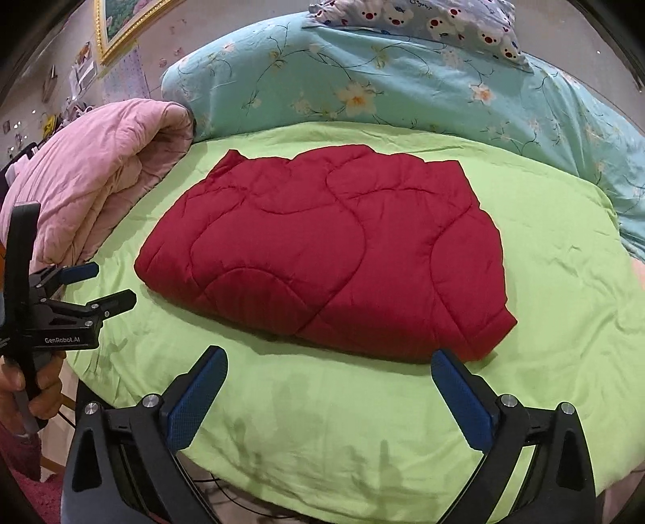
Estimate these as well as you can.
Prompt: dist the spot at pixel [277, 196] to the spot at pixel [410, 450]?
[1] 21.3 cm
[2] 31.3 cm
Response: 2

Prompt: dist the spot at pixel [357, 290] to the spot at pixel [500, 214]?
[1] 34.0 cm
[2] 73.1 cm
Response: 1

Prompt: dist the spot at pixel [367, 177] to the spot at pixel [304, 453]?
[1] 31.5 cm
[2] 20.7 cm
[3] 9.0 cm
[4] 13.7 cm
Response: 1

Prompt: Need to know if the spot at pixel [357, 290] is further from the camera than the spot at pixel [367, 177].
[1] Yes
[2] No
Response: 2

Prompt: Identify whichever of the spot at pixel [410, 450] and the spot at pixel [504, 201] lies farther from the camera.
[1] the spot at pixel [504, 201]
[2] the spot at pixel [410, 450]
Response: 1

